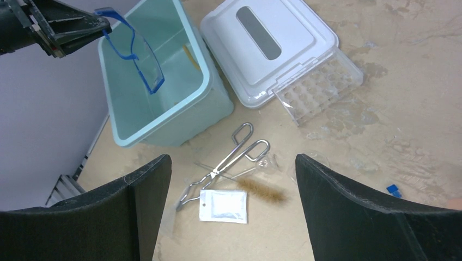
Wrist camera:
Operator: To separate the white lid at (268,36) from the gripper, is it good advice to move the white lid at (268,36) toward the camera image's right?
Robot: yes
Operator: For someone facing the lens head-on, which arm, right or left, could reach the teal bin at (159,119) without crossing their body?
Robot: right
